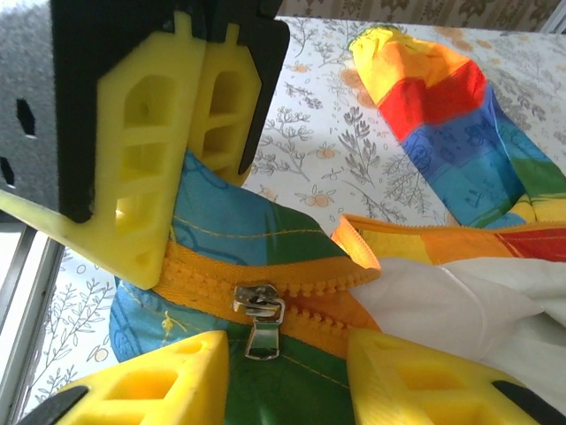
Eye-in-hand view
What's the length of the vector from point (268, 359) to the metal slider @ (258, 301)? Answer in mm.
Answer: approximately 19 millimetres
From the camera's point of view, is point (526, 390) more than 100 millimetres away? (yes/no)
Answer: no
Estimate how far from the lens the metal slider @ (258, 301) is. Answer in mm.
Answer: approximately 83 millimetres
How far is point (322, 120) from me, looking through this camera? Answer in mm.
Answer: approximately 355 millimetres
